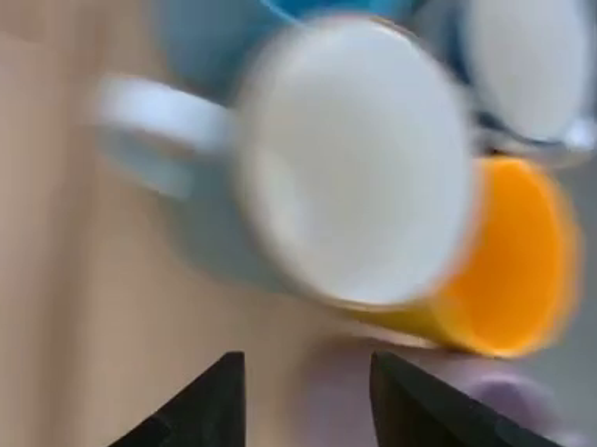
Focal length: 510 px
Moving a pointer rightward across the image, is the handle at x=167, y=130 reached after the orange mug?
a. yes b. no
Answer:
b
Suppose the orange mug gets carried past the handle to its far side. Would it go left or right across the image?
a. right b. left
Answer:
b
